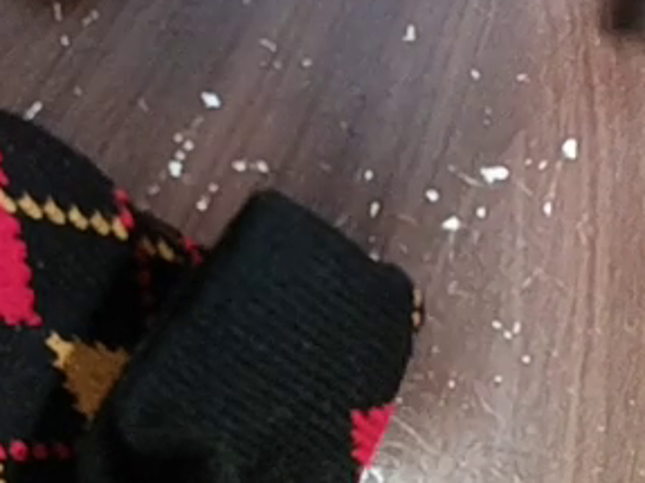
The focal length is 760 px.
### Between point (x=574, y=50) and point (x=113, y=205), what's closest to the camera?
The nearer one is point (x=113, y=205).

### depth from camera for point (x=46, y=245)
Approximately 100 millimetres.

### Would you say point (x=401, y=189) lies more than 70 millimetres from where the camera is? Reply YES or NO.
YES

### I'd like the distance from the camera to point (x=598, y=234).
184 millimetres from the camera.

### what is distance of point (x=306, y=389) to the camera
The depth is 99 millimetres.

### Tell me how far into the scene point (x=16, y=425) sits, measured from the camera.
92 millimetres or so.

